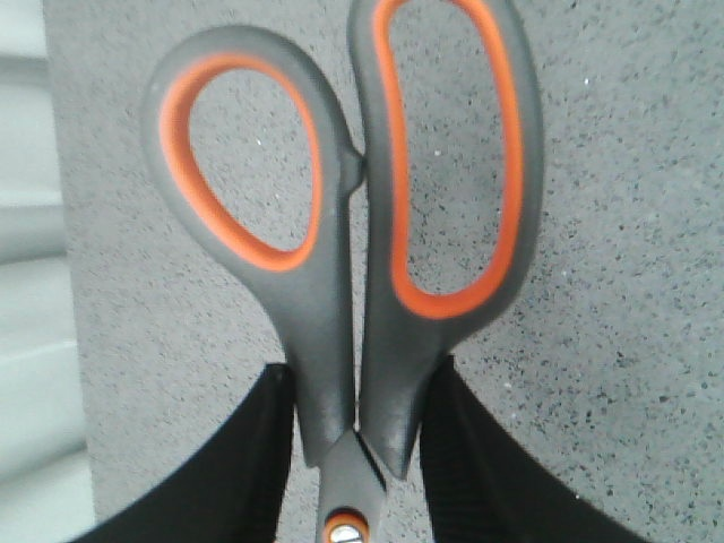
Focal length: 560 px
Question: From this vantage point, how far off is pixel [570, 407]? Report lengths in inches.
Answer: 10.8 inches.

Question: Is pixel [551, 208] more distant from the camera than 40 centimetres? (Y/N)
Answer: N.

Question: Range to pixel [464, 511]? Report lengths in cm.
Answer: 8.3 centimetres.

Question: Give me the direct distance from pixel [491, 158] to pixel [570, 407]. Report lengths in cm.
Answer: 12.9 centimetres.

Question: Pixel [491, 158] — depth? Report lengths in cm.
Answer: 28.4 centimetres.

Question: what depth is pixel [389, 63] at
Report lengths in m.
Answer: 0.102 metres.

